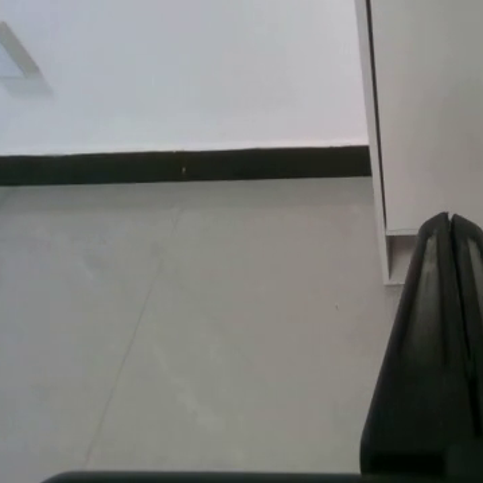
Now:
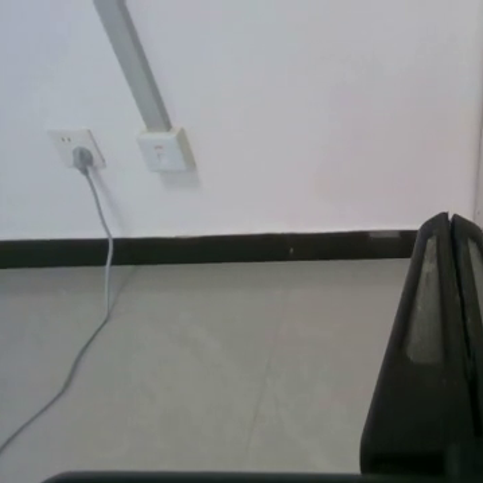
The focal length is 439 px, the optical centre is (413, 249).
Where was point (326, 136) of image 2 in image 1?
[186, 35]
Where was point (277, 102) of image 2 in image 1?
out of view
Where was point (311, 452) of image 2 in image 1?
[178, 389]
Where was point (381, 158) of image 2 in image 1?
[258, 62]
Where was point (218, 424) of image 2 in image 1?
[85, 360]
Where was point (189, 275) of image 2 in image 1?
[69, 197]
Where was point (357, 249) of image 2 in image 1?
[253, 169]
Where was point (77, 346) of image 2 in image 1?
out of view
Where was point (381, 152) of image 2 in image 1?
[257, 56]
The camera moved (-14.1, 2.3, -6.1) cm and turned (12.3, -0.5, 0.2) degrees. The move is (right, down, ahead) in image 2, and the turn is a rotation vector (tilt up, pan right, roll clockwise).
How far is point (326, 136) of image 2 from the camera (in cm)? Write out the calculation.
Same point in image 1: (186, 35)
Lens distortion: small
Without the rotation = (186, 35) rotated by (-12.3, 0.5, -0.2) degrees = (207, 143)
Parallax in x = 207 - 326 = -119 px
Pixels from centre = 207 - 413 = -206 px
Depth = (focal length · move right - pixels from centre · move ahead) / parallax = (439 · (-14.1) - (-206) · (-6.1)) / (-119) = (-6189.9 - 1256.6) / (-119) = -7446.5 / (-119) = 62.6 cm
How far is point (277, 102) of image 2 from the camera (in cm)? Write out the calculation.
Same point in image 1: out of view, so can't triangulate
Depth ≈ 58.4 cm
